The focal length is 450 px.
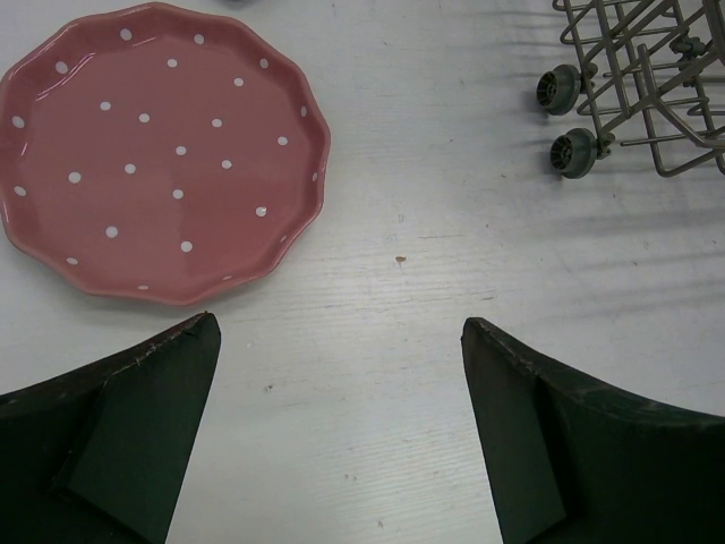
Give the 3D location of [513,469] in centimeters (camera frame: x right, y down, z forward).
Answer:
(3.6, 4.4, 10.0)

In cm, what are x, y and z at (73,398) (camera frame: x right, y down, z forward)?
(-5.0, 2.2, 7.9)

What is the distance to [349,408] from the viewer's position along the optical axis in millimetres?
274

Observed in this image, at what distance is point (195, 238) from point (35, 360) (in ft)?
0.364

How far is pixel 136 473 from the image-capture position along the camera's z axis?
96 mm

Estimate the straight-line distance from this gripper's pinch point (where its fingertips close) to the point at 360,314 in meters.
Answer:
0.139

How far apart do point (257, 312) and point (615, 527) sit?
0.234 m

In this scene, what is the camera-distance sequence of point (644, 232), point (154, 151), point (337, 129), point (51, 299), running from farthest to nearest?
point (644, 232)
point (337, 129)
point (154, 151)
point (51, 299)

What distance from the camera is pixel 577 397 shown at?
0.077m

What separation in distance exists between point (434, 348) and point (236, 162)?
0.176m

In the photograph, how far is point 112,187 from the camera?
0.872ft

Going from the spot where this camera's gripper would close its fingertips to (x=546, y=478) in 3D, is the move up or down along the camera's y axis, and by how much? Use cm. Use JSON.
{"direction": "down", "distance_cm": 2.1}

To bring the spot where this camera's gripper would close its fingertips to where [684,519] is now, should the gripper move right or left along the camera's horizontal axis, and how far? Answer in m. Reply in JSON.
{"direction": "right", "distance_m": 0.044}

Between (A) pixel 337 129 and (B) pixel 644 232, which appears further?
(B) pixel 644 232

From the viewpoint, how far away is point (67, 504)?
0.075 m

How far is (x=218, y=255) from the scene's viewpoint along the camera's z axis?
269mm

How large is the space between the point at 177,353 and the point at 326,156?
0.192 m

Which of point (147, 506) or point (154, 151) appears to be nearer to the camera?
point (147, 506)

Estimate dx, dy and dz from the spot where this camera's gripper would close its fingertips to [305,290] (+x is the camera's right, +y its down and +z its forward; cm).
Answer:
(-2.6, -0.8, 13.5)

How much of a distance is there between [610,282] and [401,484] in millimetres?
212

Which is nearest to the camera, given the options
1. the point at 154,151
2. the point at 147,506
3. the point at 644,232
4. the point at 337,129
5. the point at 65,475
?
the point at 65,475

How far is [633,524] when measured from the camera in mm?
61

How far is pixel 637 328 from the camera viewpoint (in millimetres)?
326

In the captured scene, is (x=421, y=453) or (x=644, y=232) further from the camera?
(x=644, y=232)

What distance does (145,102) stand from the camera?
280 millimetres

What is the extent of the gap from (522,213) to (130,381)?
0.299 metres

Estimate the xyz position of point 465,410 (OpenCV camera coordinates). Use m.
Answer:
(0.072, 0.087, 0.288)
